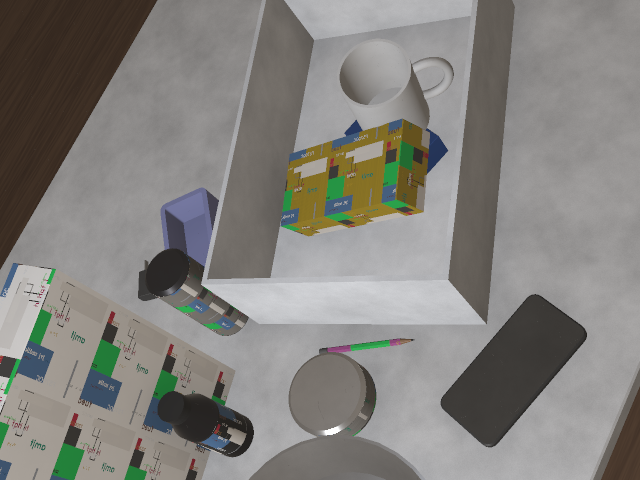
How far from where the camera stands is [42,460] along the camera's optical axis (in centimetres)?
77.2

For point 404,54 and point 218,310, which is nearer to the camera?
point 404,54

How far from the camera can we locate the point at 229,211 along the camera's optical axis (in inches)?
37.94

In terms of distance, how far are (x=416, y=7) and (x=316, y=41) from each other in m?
0.147

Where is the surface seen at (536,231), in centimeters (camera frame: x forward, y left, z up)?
(91.8, -21.6, 0.9)

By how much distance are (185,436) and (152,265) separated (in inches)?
6.95

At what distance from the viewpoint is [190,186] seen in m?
1.148

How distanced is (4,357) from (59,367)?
4.9 cm

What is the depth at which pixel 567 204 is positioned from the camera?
3.004ft

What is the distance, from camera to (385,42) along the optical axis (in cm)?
90.6

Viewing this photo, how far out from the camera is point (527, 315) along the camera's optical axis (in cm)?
87.8

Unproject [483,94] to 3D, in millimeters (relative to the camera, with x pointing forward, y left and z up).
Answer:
(920, -164, 146)

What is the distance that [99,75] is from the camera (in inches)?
108.07

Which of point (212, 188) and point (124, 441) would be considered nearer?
point (124, 441)

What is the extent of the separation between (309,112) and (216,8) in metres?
0.260

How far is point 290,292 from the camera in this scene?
0.902 metres
